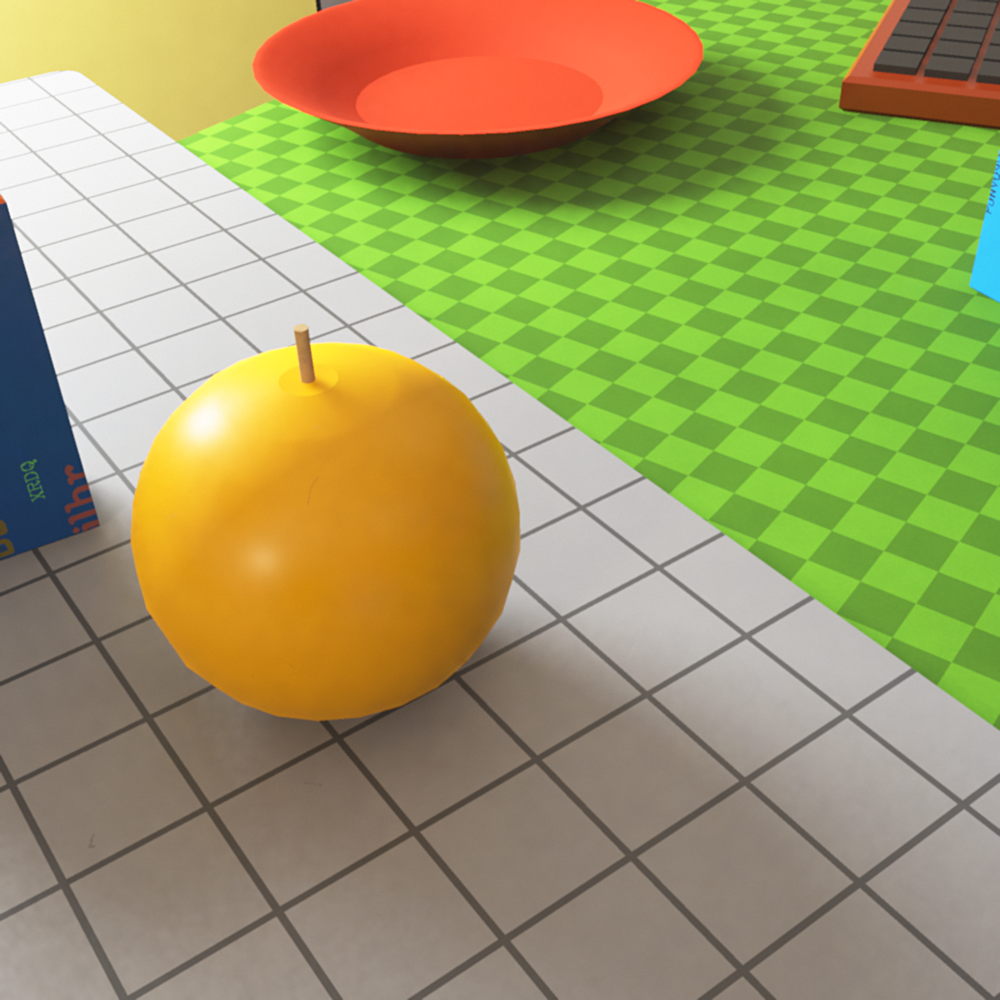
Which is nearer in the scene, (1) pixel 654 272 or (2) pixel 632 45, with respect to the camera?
(1) pixel 654 272

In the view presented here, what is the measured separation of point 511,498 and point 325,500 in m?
0.040

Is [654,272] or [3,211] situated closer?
[3,211]

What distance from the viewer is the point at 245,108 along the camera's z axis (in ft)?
5.202

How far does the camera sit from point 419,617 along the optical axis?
0.209 metres

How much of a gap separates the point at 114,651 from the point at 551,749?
9.3 centimetres

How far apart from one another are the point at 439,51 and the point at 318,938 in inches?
16.82

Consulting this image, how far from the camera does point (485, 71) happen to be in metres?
0.524

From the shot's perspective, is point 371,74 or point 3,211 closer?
point 3,211

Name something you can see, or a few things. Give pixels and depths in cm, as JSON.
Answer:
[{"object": "plate", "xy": [477, 70], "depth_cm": 52.6}]

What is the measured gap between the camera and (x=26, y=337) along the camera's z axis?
25.8cm

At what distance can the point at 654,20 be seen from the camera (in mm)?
517

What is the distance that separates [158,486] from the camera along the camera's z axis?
0.212m

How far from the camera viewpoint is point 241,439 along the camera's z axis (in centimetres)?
20.7

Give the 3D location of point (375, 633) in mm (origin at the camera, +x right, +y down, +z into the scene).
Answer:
(-20, 22, 206)

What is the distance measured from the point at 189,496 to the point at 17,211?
270 millimetres

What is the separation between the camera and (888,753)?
0.231 meters

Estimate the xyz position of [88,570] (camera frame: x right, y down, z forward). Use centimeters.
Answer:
(-9.1, 1.6, 27.9)
